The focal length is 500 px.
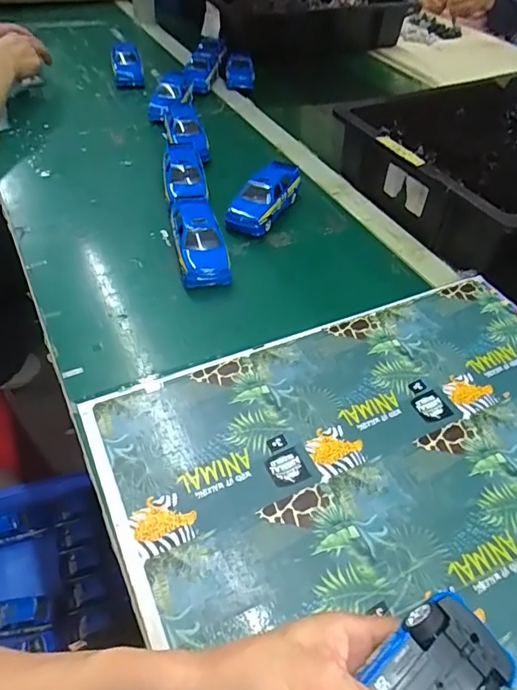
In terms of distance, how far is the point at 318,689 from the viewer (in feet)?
0.711

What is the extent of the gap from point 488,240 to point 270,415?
31.9cm

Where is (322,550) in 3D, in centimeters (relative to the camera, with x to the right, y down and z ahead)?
(4.5, 14.4, 34.8)

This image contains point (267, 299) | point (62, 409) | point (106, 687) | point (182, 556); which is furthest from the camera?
point (62, 409)

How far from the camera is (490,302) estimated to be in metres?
0.538

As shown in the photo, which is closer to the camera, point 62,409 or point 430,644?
point 430,644

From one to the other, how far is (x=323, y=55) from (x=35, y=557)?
3.969ft

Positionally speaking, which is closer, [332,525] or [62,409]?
[332,525]

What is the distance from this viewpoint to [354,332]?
1.630ft

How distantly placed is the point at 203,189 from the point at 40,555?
0.739m

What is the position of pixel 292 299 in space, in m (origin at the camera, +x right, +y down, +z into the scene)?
(0.036, -0.047, 0.517)

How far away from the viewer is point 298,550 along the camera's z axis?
348 mm

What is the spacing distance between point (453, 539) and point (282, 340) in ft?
0.738

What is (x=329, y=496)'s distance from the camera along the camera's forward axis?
1.236 feet

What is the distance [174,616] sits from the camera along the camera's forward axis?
0.314 metres

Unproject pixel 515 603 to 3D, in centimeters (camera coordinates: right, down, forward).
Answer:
(17.2, 17.3, 33.2)

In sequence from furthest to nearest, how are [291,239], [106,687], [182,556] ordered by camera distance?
[291,239] → [182,556] → [106,687]

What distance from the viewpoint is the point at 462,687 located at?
0.244 metres

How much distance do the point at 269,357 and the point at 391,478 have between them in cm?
15.4

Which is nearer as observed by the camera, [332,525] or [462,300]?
[332,525]

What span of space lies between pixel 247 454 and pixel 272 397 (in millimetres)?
62

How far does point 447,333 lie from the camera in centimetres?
50.5

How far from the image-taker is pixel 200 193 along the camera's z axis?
614 mm
